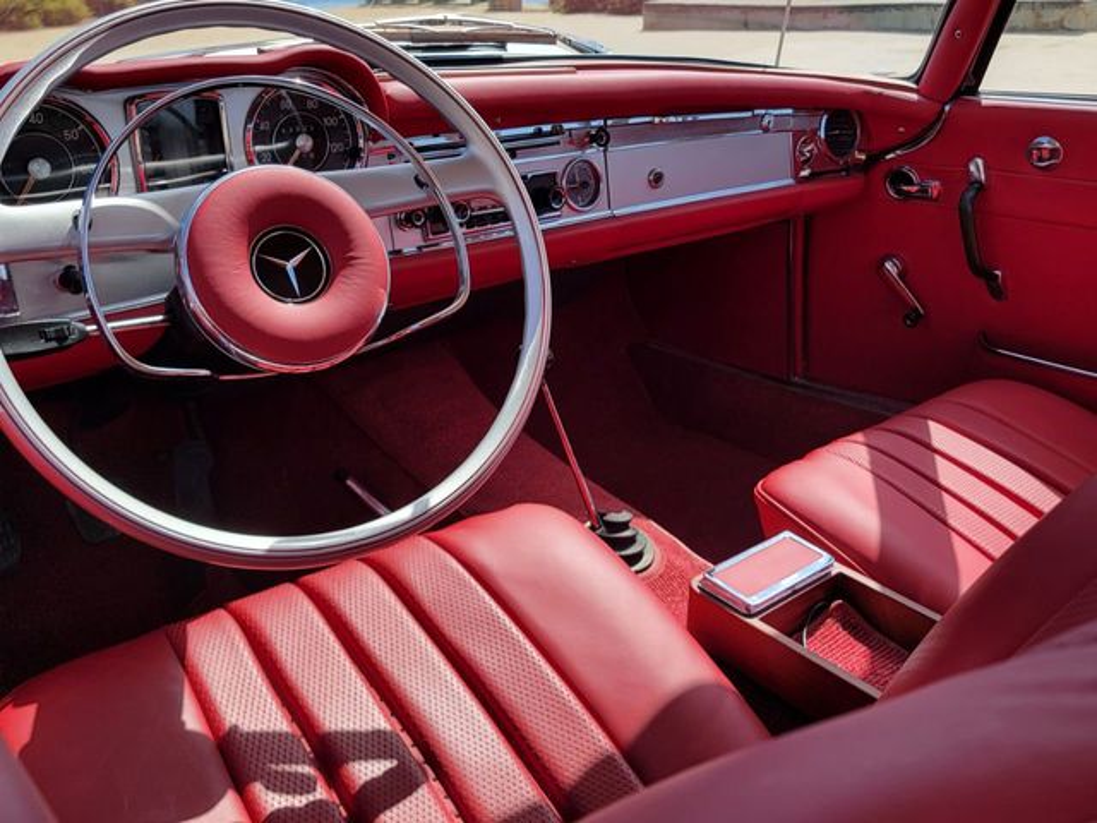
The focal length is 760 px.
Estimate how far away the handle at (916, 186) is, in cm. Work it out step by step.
Opposite edges: (885, 182), (940, 184)
Real span ~ 8.7 cm
Apparent span = sqrt((940 - 885)**2 + (184 - 182)**2) = 55 px
Depth = focal length * real span / apparent span = 760 * 8.7 / 55 = 120.2 cm
